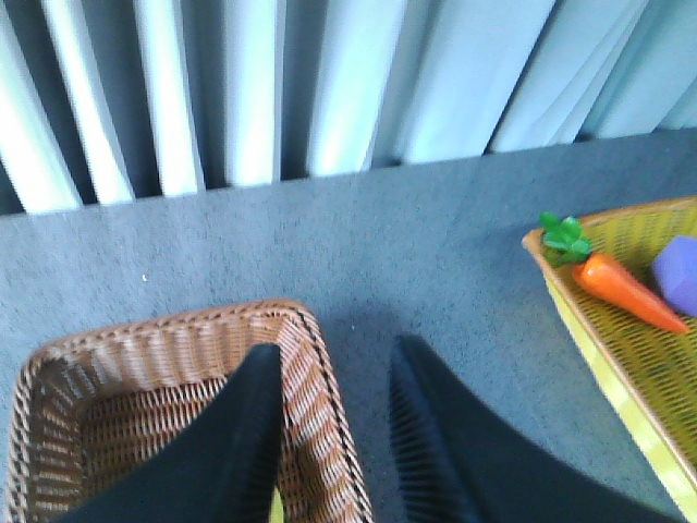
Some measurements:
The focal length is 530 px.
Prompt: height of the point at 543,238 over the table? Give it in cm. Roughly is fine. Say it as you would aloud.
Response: six centimetres

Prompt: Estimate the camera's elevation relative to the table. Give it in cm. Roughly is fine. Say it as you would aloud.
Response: forty-eight centimetres

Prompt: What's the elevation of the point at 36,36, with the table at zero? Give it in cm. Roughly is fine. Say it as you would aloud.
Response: nineteen centimetres

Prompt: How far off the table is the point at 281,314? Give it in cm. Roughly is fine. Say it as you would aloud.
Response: seven centimetres

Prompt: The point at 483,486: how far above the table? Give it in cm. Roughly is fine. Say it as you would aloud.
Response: forty-two centimetres

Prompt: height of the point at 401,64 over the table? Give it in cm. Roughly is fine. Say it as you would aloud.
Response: fifteen centimetres

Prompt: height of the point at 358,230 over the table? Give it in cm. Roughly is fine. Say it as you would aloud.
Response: zero centimetres

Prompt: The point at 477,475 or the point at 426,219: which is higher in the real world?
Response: the point at 477,475

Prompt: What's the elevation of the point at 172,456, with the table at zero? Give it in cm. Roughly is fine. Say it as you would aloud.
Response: forty-one centimetres

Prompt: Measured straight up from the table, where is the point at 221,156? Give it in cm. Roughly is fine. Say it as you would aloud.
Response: three centimetres

